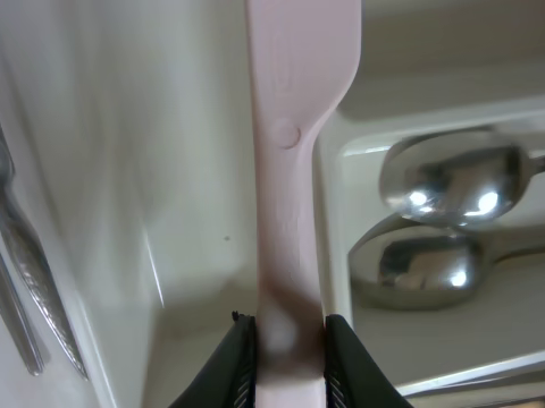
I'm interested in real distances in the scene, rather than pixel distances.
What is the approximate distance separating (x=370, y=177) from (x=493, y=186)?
0.185 feet

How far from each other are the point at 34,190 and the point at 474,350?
0.190 metres

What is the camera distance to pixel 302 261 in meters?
0.086

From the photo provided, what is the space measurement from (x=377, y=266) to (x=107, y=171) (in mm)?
122

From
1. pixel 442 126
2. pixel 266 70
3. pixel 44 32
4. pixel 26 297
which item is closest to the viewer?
pixel 266 70

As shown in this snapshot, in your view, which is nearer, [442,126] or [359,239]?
[442,126]

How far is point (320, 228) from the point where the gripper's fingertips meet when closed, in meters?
0.036

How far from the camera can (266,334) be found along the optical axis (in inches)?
3.55

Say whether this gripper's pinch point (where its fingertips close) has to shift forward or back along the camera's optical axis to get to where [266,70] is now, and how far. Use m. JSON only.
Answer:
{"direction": "back", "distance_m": 0.018}

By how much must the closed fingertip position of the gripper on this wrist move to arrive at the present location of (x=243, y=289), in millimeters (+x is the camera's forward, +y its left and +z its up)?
(72, 18, -5)

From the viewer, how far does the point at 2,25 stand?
132 millimetres

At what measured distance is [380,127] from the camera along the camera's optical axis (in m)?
0.109

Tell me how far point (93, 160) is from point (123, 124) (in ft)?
0.060

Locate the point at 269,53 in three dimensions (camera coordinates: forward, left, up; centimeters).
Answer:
(7.6, 0.0, 3.1)

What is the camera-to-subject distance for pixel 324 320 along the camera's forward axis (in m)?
0.091

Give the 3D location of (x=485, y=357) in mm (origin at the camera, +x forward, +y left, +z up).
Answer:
(147, -89, -64)

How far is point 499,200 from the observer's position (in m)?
0.161

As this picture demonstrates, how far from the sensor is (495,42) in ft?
0.493

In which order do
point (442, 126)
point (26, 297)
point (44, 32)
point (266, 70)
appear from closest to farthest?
point (266, 70), point (442, 126), point (44, 32), point (26, 297)

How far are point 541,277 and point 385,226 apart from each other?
8.5 centimetres

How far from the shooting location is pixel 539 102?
11.7 cm

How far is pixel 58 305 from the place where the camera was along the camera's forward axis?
16.0 centimetres

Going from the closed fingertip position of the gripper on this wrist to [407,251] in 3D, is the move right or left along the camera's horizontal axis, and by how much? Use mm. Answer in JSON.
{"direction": "right", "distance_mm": 57}

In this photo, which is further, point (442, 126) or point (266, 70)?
point (442, 126)

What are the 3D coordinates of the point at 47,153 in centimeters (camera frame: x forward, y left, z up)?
(14.4, 8.5, 1.9)

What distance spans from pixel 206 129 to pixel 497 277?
152 mm

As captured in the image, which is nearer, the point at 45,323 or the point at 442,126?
the point at 442,126
